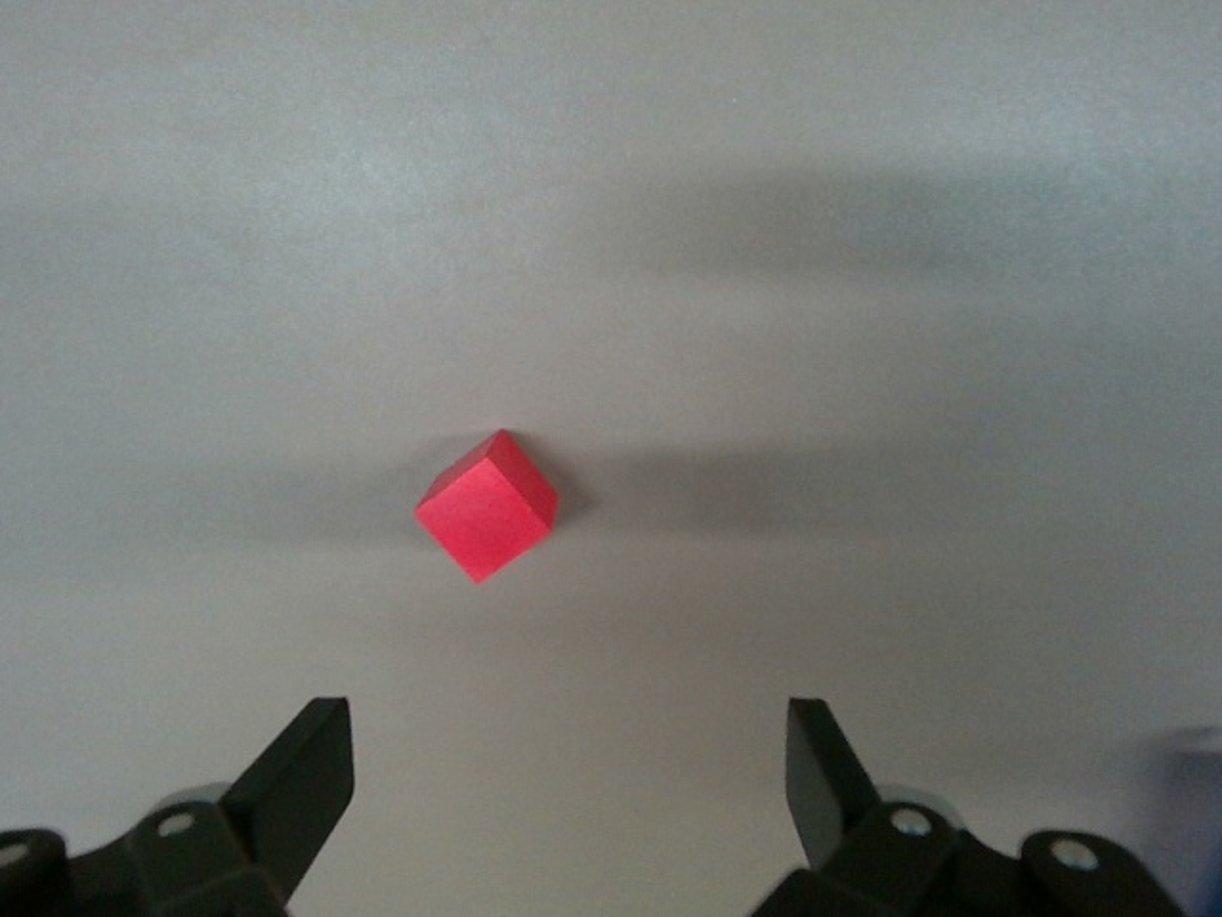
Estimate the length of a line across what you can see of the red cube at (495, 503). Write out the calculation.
Actual span ≈ 4.5 cm
Opposite edges: (441, 547), (540, 468)
Apparent span = √((540 - 441)² + (547 - 468)²) = 127 px
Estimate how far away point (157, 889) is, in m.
0.090
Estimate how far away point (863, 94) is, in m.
0.230
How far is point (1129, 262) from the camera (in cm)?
24.4
